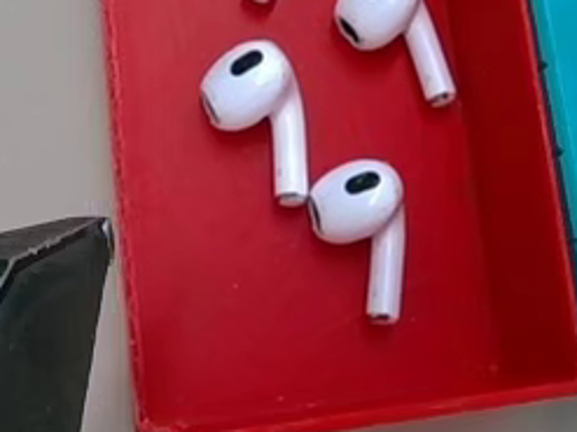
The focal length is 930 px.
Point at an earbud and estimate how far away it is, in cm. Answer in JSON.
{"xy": [248, 85], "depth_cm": 16.9}
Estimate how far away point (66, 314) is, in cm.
8.7
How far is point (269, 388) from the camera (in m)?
0.168
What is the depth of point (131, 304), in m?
0.165
